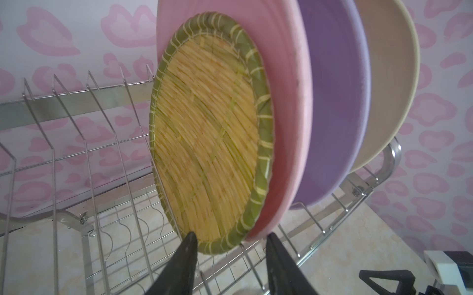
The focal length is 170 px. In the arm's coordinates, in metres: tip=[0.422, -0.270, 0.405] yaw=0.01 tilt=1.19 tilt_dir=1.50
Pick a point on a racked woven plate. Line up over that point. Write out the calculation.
Racked woven plate: pixel (211, 113)
Spot straight below the gripper: (231, 240)
Error right in the image ~ -0.019 m
Error up in the image ~ 0.079 m
Image right, in the arm's axes = (cos(yaw), sin(yaw)) = (cos(0.01), sin(0.01)) = (1.000, 0.010)
Image up, in the arm's axes = (-sin(yaw), cos(yaw)) = (-0.010, 1.000)
Move = error right * image right + error up * image up = -0.019 * (1.000, 0.010) + 0.079 * (-0.010, 1.000) = (-0.020, 0.079) m
Goal = tip + move = (0.422, -0.270) + (-0.020, 0.079) = (0.402, -0.191) m
Length of the move = sqrt((-0.020)**2 + 0.079**2) = 0.081 m
Lined up before moving (within 0.02 m)? 0.081 >= 0.02, so no
